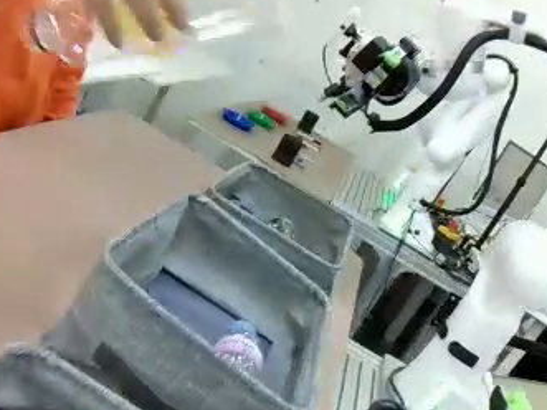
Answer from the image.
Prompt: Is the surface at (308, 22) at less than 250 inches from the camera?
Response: yes

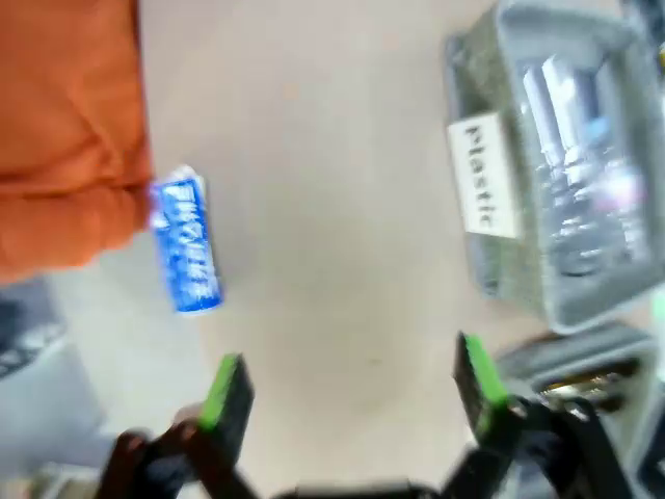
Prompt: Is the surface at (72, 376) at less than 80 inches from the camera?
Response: yes

